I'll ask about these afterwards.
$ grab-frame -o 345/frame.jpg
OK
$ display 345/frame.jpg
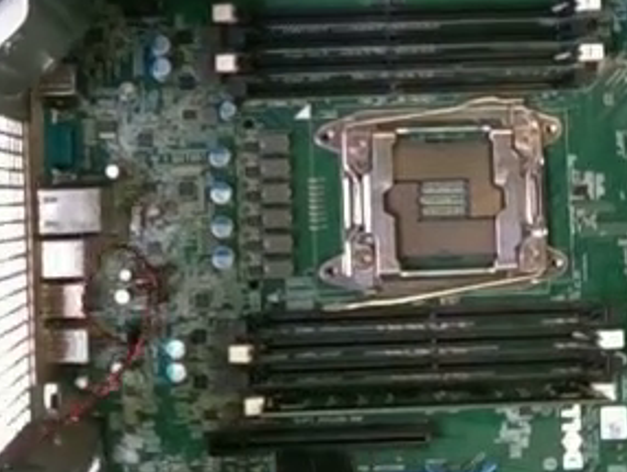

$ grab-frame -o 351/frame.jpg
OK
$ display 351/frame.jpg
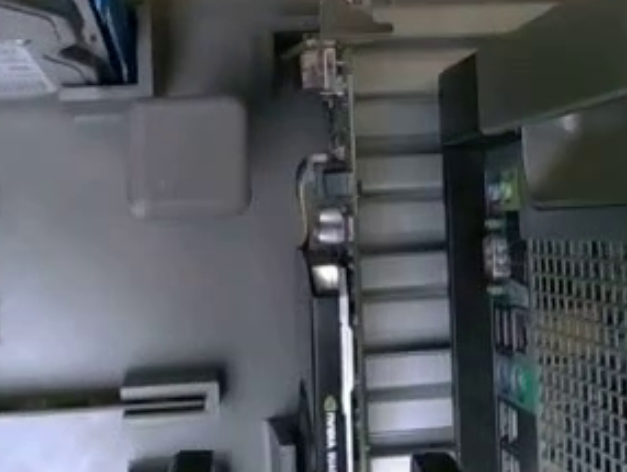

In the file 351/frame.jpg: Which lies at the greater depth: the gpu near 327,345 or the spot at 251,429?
Of the gpu near 327,345 and the spot at 251,429, the camera is farther from the spot at 251,429.
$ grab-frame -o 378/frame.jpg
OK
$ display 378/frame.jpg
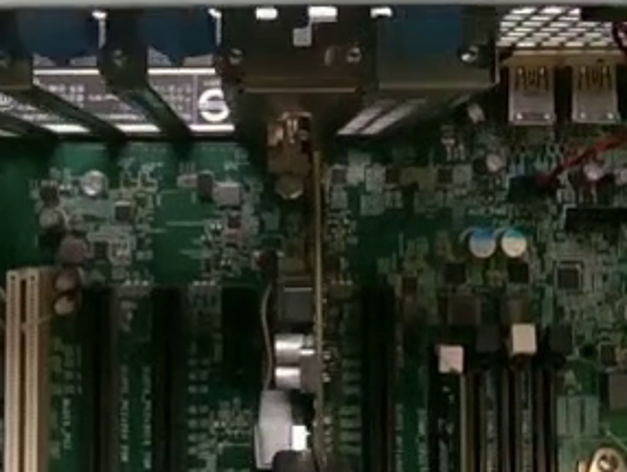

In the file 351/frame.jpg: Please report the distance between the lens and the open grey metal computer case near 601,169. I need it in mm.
The camera sees the open grey metal computer case near 601,169 at a depth of 244 millimeters.
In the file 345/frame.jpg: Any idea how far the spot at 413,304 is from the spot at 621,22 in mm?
The distance from the spot at 413,304 to the spot at 621,22 is 147 millimeters.
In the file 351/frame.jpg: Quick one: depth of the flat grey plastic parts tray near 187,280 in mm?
In camera coordinates, the flat grey plastic parts tray near 187,280 has a depth of 338 millimeters.
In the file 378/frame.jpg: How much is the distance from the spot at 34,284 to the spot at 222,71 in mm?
The spot at 222,71 lies at a distance from the spot at 34,284 of about 120 millimeters.
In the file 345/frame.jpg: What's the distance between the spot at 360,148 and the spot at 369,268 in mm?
As the crow flies, the spot at 360,148 to the spot at 369,268 is 49 millimeters.
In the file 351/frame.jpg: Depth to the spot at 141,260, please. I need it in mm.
The depth of the spot at 141,260 is 335 millimeters.
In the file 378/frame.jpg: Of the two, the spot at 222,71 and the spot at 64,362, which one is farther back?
From the camera's viewpoint, the farther of the spot at 222,71 and the spot at 64,362 is the spot at 64,362.
